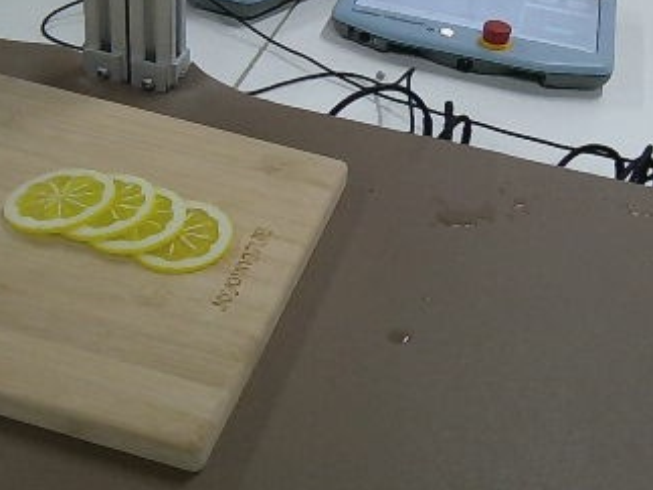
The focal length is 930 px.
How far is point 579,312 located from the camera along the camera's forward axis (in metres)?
0.532

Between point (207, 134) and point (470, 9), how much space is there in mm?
496

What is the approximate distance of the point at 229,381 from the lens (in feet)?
1.470

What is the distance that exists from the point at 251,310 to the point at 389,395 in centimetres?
8.2

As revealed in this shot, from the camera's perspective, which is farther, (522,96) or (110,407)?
(522,96)

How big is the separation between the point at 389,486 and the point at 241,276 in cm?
13.9

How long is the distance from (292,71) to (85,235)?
17.74 inches

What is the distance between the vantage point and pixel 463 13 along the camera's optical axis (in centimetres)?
99.2

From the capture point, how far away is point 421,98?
2.943 ft

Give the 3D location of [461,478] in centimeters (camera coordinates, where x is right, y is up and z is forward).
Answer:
(6.3, -10.8, 43.7)

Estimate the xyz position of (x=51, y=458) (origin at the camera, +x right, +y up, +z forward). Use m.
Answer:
(-0.120, -0.094, 0.429)

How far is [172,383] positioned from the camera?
17.47 inches

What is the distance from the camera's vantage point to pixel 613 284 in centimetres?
55.3

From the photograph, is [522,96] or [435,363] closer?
[435,363]

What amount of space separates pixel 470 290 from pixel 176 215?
0.171m

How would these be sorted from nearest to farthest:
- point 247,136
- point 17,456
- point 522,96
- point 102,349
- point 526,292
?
point 17,456
point 102,349
point 526,292
point 247,136
point 522,96

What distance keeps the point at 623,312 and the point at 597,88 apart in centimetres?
47.0

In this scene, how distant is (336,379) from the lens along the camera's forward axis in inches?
18.80

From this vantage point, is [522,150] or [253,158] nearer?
[253,158]

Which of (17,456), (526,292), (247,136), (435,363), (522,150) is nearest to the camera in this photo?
(17,456)

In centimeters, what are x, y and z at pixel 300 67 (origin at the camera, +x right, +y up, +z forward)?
(-2.6, 17.5, 92.2)

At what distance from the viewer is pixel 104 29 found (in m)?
0.636

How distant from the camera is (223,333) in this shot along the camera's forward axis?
0.471 m
